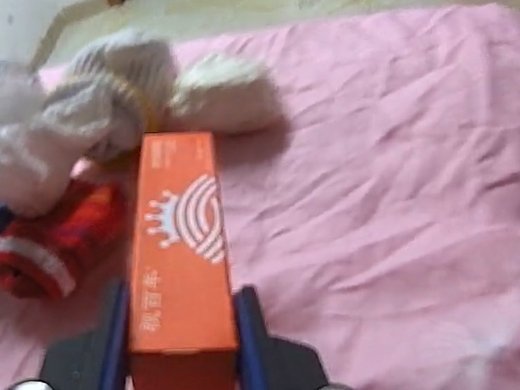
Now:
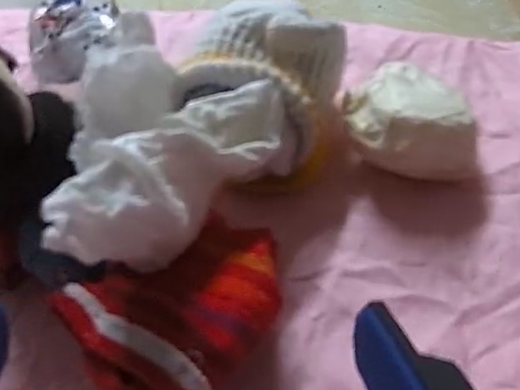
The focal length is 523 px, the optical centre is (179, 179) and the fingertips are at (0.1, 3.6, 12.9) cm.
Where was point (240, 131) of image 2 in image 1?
[82, 119]
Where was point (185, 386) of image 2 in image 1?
[48, 270]
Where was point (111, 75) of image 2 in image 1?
out of view
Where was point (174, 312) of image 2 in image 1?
[44, 232]
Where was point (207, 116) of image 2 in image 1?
[59, 113]
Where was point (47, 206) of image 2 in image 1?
out of view
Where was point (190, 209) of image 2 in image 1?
[51, 170]
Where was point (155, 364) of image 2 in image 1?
[28, 259]
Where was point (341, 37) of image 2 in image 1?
[164, 47]
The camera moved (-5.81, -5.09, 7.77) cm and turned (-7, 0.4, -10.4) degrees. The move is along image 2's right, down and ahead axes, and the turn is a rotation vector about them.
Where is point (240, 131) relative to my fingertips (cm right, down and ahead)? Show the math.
Match in image 1: (82, 119)
Lens distortion: small
Corrected for the turn = (82, 119) rotated by (7, -0.4, 10.4) degrees = (94, 36)
Parallax in x = 94 - 240 = -146 px
Pixels from centre = 94 - 179 = -85 px
Depth = (focal length * move right - pixels from centre * move ahead) / parallax = (523 * (-5.81) - (-85) * 7.77) / (-146) = (-3038.63 - (-660.45)) / (-146) = -2378.18 / (-146) = 16.3 cm
Right of the camera = (x - centre x) * depth / focal length = (240 - 179) * 16.3 / 523 = 1.9 cm
Down from the camera = (y - centre y) * depth / focal length = (131 - 179) * 16.3 / 523 = -1.5 cm
Offset = (right, down, depth) - fingertips = (1.9, -1.5, 16.3) - (0.1, 3.6, 12.9) = (1.8, -5.1, 3.4) cm
Between the fingers? no
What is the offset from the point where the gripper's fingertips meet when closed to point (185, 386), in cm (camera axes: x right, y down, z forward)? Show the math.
Match in image 1: (48, 270)
Lens distortion: noticeable, but triangulation still works here
Corrected for the turn = (48, 270) rotated by (7, -0.4, 10.4) degrees = (37, 181)
Parallax in y = 181 - 386 = -205 px
Pixels from centre = 181 - 179 = 2 px
Depth = (focal length * move down - pixels from centre * move ahead) / parallax = (523 * (-5.09) - 2 * 7.77) / (-205) = (-2662.07 - 15.54) / (-205) = -2677.61 / (-205) = 13.1 cm
Right of the camera ≈ 0.2 cm
Down from the camera ≈ 5.5 cm
Offset = (right, down, depth) - fingertips = (0.2, 5.5, 13.1) - (0.1, 3.6, 12.9) = (0.1, 1.9, 0.2) cm
Between the fingers? no
